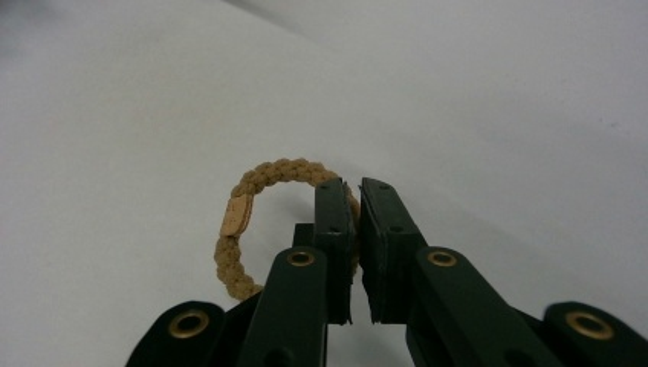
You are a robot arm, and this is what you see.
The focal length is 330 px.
Can you tell how much farther the camera is from the spot at pixel [97, 28] than from the spot at pixel [459, 48]? Tell me briefly.
=> Approximately 7.6 cm.
Who's closer to the camera, the spot at pixel [416, 198] or the spot at pixel [405, 256]? Tell me briefly.
=> Looks like the spot at pixel [405, 256].
Tell me the distance from the viewpoint to the spot at pixel [133, 28]. Tell me briefly.
=> Estimated at 25.5 cm.
Estimate the camera's range to the spot at pixel [292, 187]. Tell me briefly.
=> Roughly 15.9 cm from the viewpoint.
Give the 3D distance separating the spot at pixel [416, 198] and the spot at pixel [480, 228]. Tell me briefly.
=> Somewhere around 2.8 cm.
Please tell me the depth of the spot at pixel [480, 228] as seen from the camera. Tell me briefly.
=> About 13.4 cm from the camera.
dist the spot at pixel [459, 48] to the spot at pixel [97, 28]? Tell me briefly.
=> Around 27.4 cm, point to point.
